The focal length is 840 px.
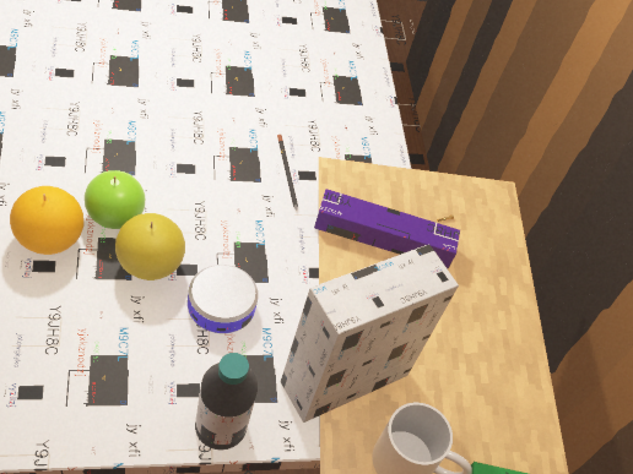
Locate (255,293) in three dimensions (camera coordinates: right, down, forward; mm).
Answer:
(-75, 70, 1043)

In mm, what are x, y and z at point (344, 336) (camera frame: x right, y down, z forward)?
(28, 99, 832)

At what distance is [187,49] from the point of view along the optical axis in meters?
1.336

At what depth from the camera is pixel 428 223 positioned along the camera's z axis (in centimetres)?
115.6

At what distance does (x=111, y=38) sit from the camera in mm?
1319

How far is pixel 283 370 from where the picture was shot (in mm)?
987

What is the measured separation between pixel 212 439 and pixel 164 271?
22.0 cm

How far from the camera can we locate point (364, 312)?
33.12 inches

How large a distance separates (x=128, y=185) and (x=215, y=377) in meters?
0.319

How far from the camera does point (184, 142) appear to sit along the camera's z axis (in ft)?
3.998

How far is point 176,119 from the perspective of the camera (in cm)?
124.3

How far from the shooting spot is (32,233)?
1.010 m

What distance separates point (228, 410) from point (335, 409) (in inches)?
6.93

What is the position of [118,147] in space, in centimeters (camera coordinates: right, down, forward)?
(-27.4, -12.4, 119.0)

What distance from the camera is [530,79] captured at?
1.680m

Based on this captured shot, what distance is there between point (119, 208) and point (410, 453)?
0.466m
